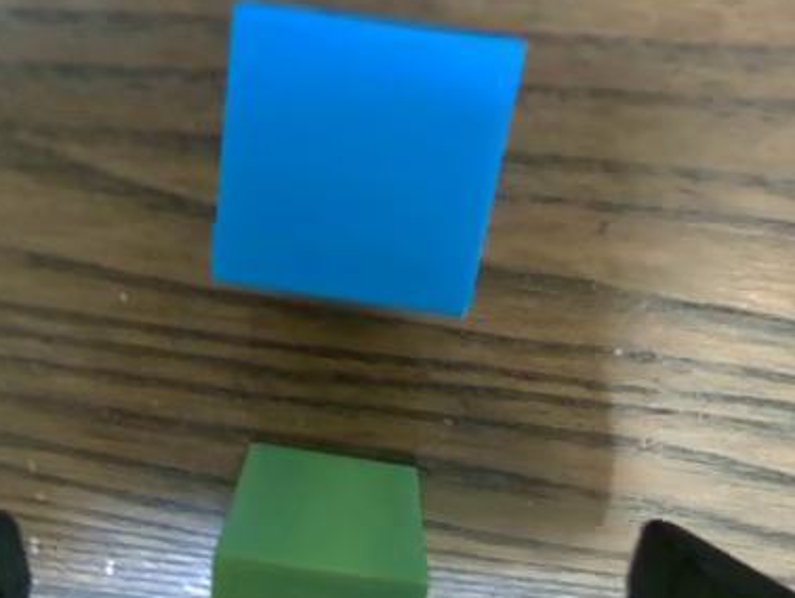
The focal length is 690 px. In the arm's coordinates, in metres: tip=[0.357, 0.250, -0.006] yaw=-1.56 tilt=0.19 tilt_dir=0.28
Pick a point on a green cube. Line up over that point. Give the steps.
Green cube: pixel (316, 584)
Going straight down, the gripper lands at: (324, 551)
Error right in the picture ≈ 0.000 m
Error up in the picture ≈ 0.007 m (as if seen from straight overhead; perspective puts the point's pixel below the landing spot)
Picture right, in the arm's axes = (cos(yaw), sin(yaw)) = (cos(-1.56), sin(-1.56)) = (0.011, -1.000)
Picture up, in the arm's axes = (-sin(yaw), cos(yaw)) = (1.000, 0.011)
Move = error right × picture right + error up × picture up = 0.000 × (0.011, -1.000) + 0.007 × (1.000, 0.011) = (0.007, 0.000) m
Goal = tip + move = (0.357, 0.250) + (0.007, 0.000) = (0.364, 0.250) m
Distance to move = √(0.007² + 0.000²) = 0.007 m
Lined up already (within 0.02 m)? 0.007 < 0.02, so yes
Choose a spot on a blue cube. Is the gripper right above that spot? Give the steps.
Blue cube: pixel (369, 154)
Going straight down, the gripper lands at: (324, 551)
Error right in the picture ≈ 0.005 m
Error up in the picture ≈ 0.057 m
Picture right, in the arm's axes = (cos(yaw), sin(yaw)) = (cos(-1.56), sin(-1.56)) = (0.011, -1.000)
Picture up, in the arm's axes = (-sin(yaw), cos(yaw)) = (1.000, 0.011)
Move = error right × picture right + error up × picture up = 0.005 × (0.011, -1.000) + 0.057 × (1.000, 0.011) = (0.057, -0.004) m
Goal = tip + move = (0.357, 0.250) + (0.057, -0.004) = (0.414, 0.246) m
Distance to move = √(0.057² + (-0.004)²) = 0.057 m
Lined up (within 0.02 m)? 0.057 ≥ 0.02, so no
